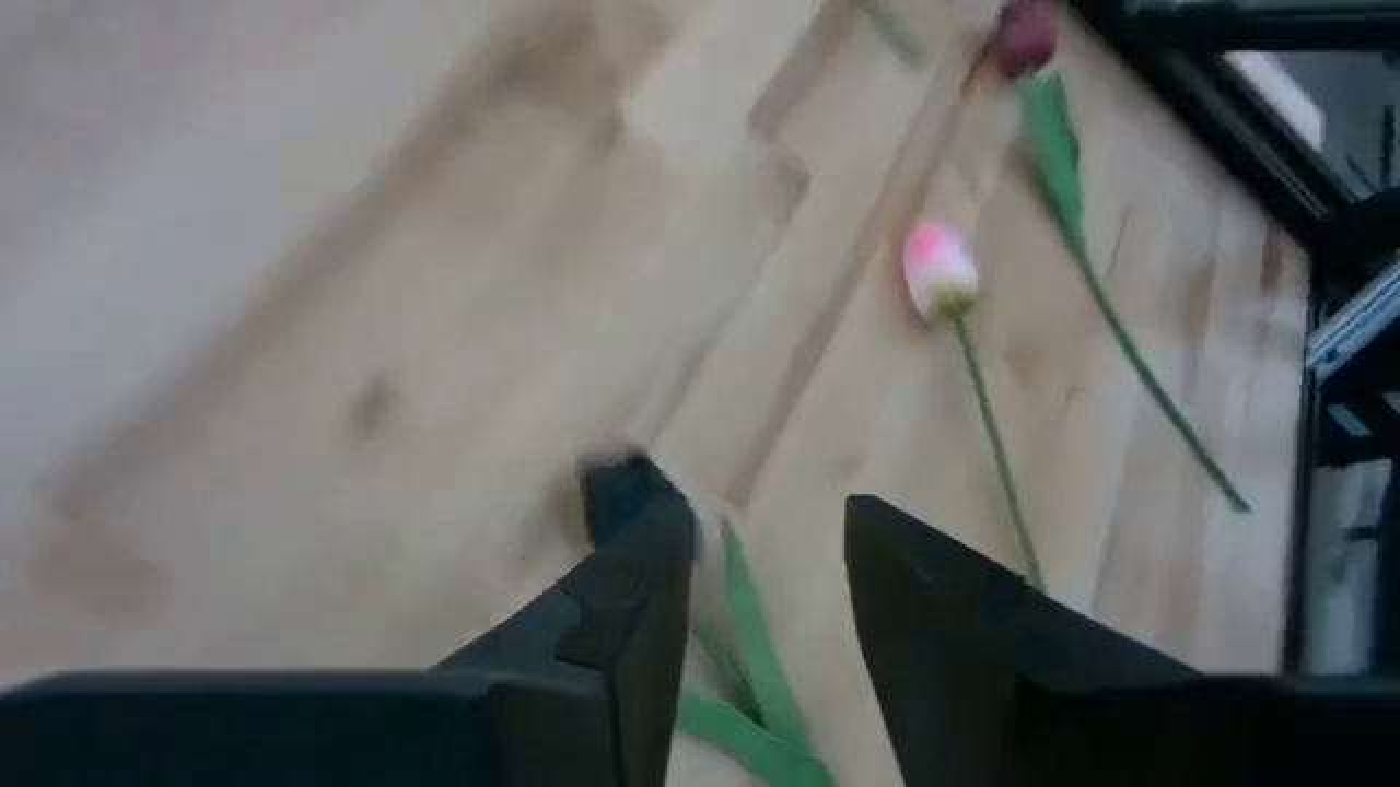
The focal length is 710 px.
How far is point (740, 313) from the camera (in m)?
0.292
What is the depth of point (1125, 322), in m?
0.407
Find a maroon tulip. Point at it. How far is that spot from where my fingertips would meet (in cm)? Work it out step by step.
Where the fingertips would meet: at (772, 523), depth ≈ 11.0 cm
Maroon tulip: at (1022, 47), depth ≈ 40.5 cm
Forward = object depth - fingertip depth = 40.5 - 11.0 = 29.5 cm
Right of the fingertips ≈ 17.2 cm
Down from the fingertips ≈ -22.3 cm
Distance = √(forward² + right² + down²) = √(29.5² + 17.2² + (-22.3)²) = 40.8 cm
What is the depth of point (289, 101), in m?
0.236
